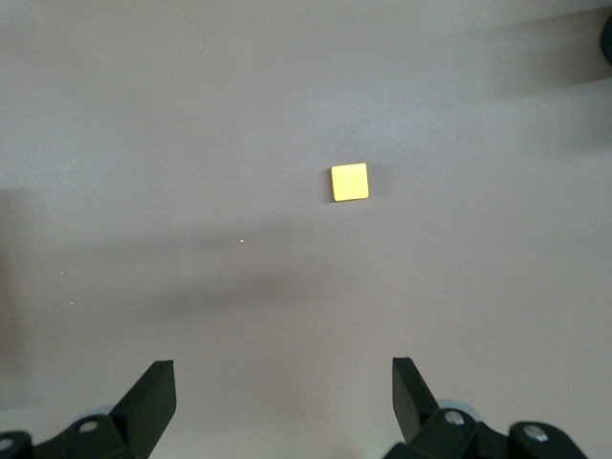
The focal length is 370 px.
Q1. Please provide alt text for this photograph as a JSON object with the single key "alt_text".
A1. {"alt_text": "A yellow block on a plain grey surface, with two black gripper fingers at the bottom edge of the view."}

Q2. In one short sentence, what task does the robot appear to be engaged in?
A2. The gripper appears to be preparing to pick up a block.

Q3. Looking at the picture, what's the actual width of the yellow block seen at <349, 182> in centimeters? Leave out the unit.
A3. 5.4

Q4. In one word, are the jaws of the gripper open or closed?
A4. Open

